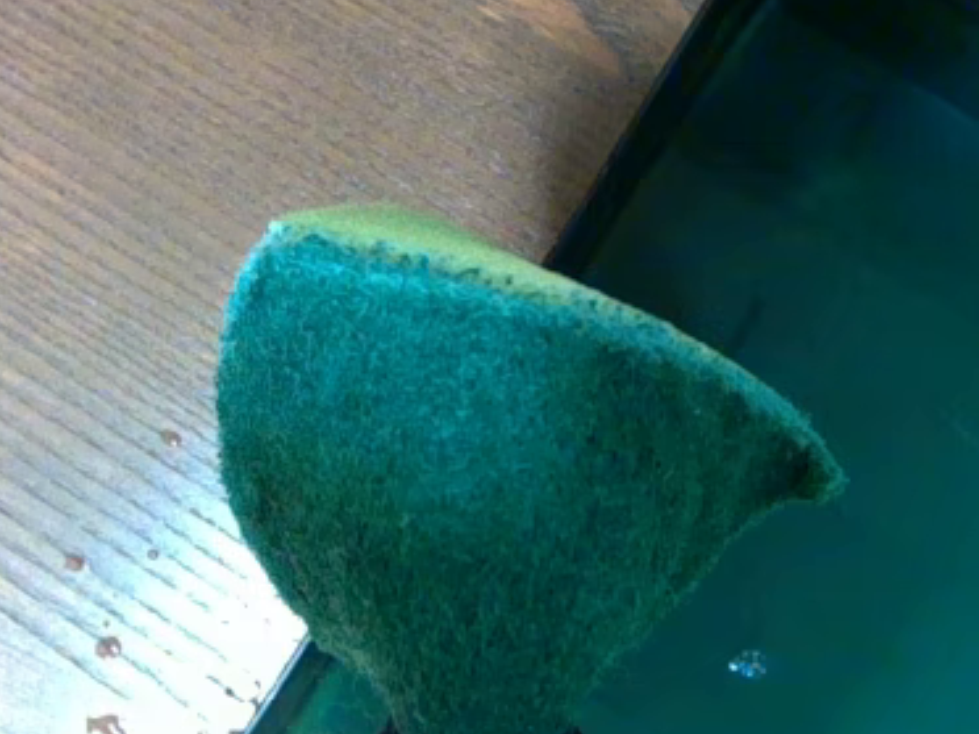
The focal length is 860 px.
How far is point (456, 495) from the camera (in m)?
0.075
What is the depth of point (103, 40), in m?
0.187
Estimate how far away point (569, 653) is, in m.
0.077
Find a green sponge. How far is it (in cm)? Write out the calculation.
Position in the image: (472, 548)
Endpoints: (246, 263), (632, 647)
Size in pixels = sqrt((632 - 246)^2 + (647 - 263)^2) = 544 px
Real size ≈ 5.1 cm
Distance = focal length * real size / size in pixels = 860 * 5.1 / 544 = 8.1 cm
